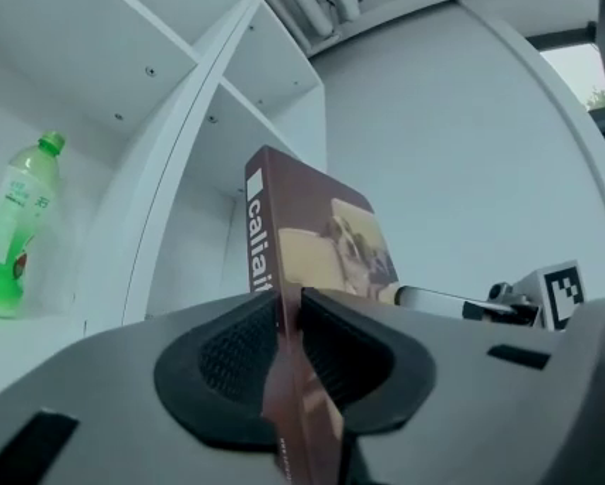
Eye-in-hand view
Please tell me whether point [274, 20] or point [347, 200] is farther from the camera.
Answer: point [274, 20]
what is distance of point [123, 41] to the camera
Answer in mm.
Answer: 115
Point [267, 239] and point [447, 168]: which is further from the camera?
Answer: point [447, 168]
